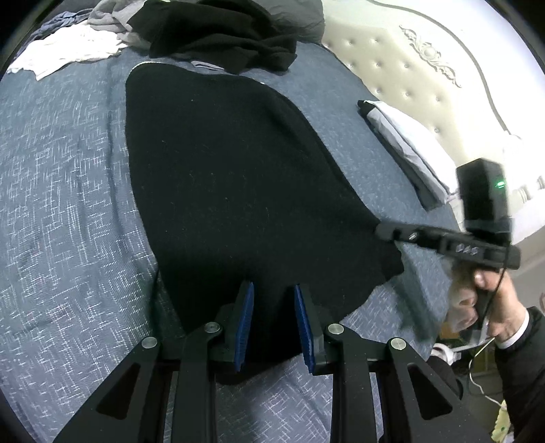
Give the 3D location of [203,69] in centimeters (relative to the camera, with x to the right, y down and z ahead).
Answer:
(-11.9, -26.9, 25.8)

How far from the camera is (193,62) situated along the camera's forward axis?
0.833ft

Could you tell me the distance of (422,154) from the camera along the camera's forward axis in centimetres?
42.2

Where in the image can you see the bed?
[68, 204]

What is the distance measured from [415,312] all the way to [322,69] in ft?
2.673

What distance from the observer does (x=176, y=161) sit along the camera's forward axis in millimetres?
146

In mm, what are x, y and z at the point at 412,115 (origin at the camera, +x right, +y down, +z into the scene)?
(592, -491, 645)

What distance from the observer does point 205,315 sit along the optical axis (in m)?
0.120

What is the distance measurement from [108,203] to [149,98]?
11.3 cm

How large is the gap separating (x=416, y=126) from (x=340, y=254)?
0.598 metres

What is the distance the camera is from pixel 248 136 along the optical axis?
0.188 metres

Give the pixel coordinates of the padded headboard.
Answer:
[426,68]

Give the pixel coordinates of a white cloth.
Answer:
(65,51)

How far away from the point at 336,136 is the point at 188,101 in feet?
1.017

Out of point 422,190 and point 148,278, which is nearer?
point 148,278

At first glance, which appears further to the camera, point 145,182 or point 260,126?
point 260,126

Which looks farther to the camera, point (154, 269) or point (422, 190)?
point (422, 190)

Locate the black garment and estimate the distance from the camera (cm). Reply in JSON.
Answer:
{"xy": [221, 170], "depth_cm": 16.0}

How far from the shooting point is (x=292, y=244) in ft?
0.543

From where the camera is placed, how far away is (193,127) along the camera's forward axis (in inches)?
6.27

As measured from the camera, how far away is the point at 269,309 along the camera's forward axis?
12.8cm
